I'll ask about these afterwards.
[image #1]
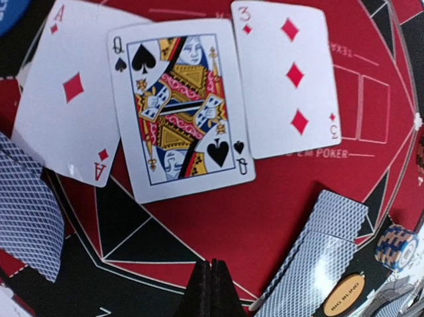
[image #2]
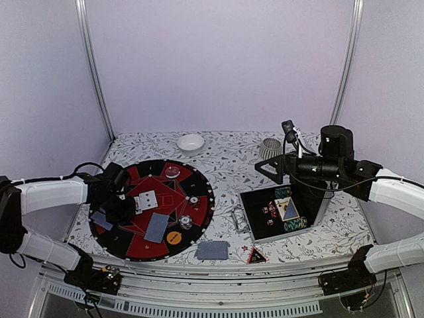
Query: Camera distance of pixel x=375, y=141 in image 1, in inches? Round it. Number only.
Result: 5
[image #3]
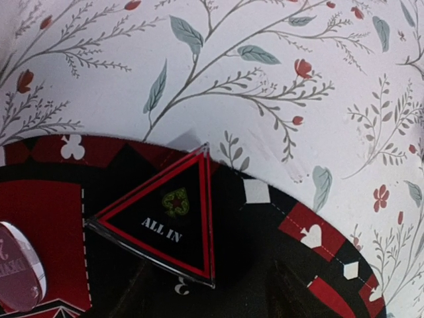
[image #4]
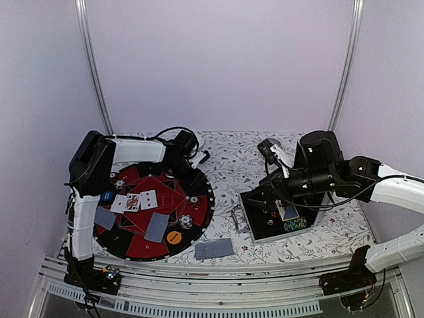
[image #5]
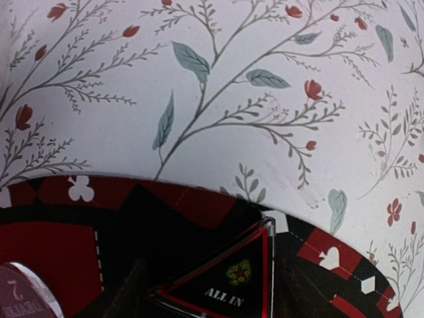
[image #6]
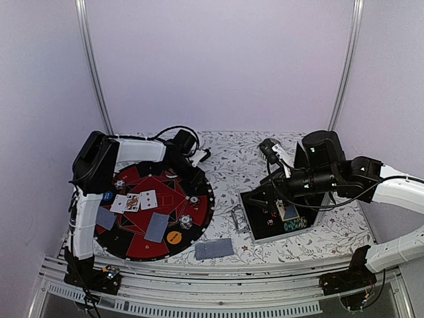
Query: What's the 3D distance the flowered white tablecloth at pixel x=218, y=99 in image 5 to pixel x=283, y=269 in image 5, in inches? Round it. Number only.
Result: 3
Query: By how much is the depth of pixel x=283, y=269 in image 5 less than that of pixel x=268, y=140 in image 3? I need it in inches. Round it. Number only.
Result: 1
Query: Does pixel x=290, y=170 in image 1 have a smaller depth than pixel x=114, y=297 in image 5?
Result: nope
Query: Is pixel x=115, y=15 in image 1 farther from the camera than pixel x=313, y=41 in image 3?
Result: nope
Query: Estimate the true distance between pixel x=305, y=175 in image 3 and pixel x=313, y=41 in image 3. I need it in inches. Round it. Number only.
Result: 3
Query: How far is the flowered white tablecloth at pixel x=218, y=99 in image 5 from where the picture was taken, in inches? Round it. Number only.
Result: 4
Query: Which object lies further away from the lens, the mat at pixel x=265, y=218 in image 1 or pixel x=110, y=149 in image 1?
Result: mat at pixel x=265, y=218 in image 1
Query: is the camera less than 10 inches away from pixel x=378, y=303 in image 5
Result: yep
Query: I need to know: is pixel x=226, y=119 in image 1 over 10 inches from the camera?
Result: nope
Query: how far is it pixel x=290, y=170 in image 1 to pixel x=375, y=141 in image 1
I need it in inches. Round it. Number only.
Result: 3
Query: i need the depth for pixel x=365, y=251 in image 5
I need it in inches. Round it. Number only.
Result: 4
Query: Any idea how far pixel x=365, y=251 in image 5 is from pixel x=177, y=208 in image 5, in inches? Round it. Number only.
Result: 4
